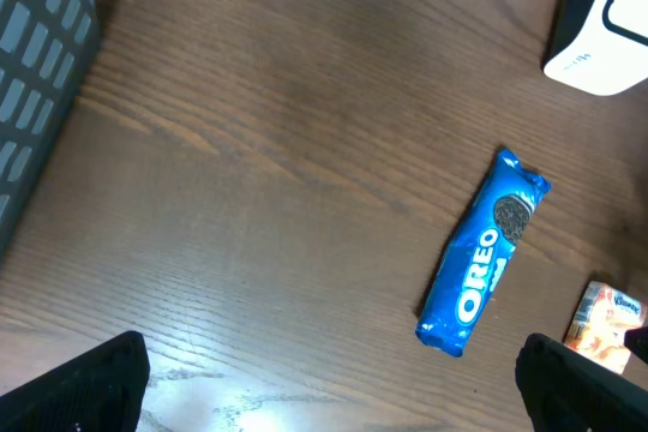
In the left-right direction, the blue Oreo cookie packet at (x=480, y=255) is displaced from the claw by 13 centimetres right.
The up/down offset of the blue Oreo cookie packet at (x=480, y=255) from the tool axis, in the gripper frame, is 11 centimetres down.
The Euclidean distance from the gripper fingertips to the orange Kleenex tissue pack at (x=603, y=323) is 40 centimetres.
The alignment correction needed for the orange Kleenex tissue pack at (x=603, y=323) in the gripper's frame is 27 centimetres right and 19 centimetres down.
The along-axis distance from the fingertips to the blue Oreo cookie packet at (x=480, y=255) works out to 23 centimetres.
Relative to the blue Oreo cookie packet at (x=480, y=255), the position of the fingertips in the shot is lower.
